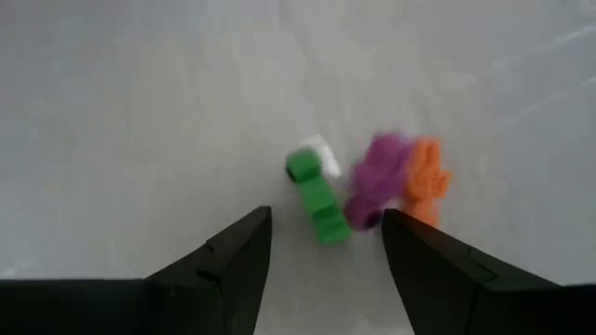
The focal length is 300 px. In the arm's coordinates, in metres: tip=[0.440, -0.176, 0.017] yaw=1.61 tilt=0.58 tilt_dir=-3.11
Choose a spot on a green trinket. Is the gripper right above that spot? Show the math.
Green trinket: pixel (316, 196)
Going straight down, the gripper lands at: (327, 220)
Offset right in the picture ≈ -0.005 m
Offset up in the picture ≈ 0.007 m
Picture right, in the arm's axes = (cos(yaw), sin(yaw)) = (cos(1.61), sin(1.61)) = (-0.039, 0.999)
Picture up, in the arm's axes = (-sin(yaw), cos(yaw)) = (-0.999, -0.039)
Move = offset right · picture right + offset up · picture up = -0.005 · (-0.039, 0.999) + 0.007 · (-0.999, -0.039) = (-0.007, -0.005) m
New position = tip + move = (0.440, -0.176) + (-0.007, -0.005) = (0.433, -0.181) m
Length of the move = √((-0.007)² + (-0.005)²) = 0.009 m
Lined up (within 0.02 m)? 0.009 < 0.02, so yes
